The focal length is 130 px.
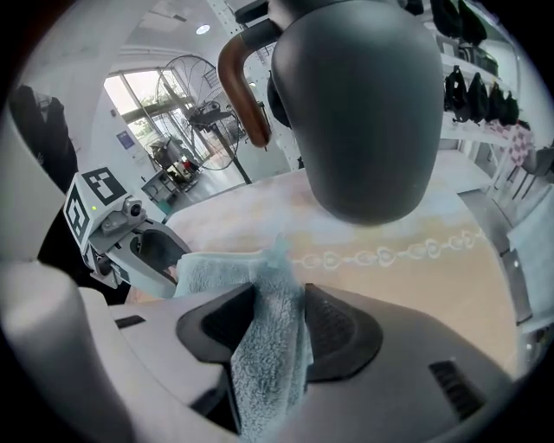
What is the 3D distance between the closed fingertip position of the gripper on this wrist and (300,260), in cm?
3.7

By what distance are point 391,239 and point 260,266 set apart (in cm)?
12.8

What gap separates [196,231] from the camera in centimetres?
25.1

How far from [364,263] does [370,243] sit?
0.021m

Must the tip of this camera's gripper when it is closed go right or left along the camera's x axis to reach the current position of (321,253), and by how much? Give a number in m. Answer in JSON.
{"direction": "right", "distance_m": 0.048}

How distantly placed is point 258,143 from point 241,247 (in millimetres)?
131

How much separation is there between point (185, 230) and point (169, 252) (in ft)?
0.463

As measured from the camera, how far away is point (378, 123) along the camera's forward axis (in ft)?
0.165

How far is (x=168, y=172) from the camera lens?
2508 mm

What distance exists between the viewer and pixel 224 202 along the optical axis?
0.282 metres

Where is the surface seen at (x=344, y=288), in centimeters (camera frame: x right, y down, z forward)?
(5.4, 5.8, 9.5)

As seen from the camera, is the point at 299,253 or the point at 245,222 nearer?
the point at 299,253

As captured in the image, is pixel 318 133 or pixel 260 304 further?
pixel 260 304

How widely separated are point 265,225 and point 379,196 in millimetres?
137

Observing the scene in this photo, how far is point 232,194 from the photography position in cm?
29.0

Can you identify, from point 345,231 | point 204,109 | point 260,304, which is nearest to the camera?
point 260,304

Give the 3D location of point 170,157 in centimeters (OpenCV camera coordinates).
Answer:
(-251.2, -141.0, 228.9)

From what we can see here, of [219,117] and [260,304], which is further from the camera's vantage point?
[219,117]

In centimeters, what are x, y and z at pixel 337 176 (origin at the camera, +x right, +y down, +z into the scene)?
(4.6, -3.4, 9.7)

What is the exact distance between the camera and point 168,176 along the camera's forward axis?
251.8 centimetres

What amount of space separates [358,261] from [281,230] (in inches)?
3.65

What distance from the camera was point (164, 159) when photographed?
2246mm

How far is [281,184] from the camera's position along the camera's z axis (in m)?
0.230

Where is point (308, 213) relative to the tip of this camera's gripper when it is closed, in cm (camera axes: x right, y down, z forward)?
(4.3, -6.1, 5.6)

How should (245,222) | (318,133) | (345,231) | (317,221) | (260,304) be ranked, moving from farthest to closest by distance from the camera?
(245,222) > (317,221) > (345,231) > (260,304) > (318,133)

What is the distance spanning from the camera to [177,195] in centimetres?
285.4

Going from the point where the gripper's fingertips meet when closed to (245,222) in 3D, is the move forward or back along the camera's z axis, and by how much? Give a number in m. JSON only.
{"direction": "forward", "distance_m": 0.093}
